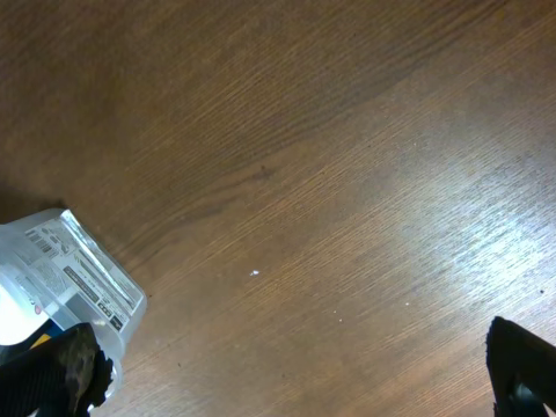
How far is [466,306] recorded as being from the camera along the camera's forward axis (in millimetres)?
328

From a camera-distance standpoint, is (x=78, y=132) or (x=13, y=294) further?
(x=78, y=132)

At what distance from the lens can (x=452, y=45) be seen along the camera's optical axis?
273 millimetres

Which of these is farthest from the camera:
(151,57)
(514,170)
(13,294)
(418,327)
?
(418,327)

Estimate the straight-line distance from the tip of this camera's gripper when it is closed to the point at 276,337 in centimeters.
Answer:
25.1

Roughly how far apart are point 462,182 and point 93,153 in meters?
0.291

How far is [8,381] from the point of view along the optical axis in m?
0.066

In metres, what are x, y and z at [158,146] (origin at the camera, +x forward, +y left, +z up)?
(0.288, 0.092, 0.048)

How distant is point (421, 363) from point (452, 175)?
17.4cm

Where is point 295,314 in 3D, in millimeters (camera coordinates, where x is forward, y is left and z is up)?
(327, -16, -92)

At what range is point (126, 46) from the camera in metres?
0.269

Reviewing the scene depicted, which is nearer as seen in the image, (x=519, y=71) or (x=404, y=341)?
(x=519, y=71)

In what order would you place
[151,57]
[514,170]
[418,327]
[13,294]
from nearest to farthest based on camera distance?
[13,294] < [151,57] < [514,170] < [418,327]

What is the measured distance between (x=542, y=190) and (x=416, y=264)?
0.382 feet

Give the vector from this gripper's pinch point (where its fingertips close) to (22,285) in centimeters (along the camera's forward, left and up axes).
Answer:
(11.9, 14.7, -1.0)

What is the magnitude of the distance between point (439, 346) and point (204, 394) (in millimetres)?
220

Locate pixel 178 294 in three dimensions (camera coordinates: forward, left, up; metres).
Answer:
(0.321, 0.085, -0.074)

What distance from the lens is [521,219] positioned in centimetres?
30.8

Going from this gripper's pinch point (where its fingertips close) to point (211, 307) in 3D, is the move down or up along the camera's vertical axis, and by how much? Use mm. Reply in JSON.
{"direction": "down", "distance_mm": 51}

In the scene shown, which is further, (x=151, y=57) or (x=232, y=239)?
(x=232, y=239)

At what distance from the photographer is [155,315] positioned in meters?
0.326

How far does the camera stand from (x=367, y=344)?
1.103 feet

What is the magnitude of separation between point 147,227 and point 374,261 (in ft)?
0.621

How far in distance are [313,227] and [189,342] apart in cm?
15.1

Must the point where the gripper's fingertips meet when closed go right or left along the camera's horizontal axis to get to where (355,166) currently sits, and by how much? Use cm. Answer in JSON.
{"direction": "right", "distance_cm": 6.0}

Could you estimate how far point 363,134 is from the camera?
0.288 m

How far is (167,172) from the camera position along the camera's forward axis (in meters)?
0.293
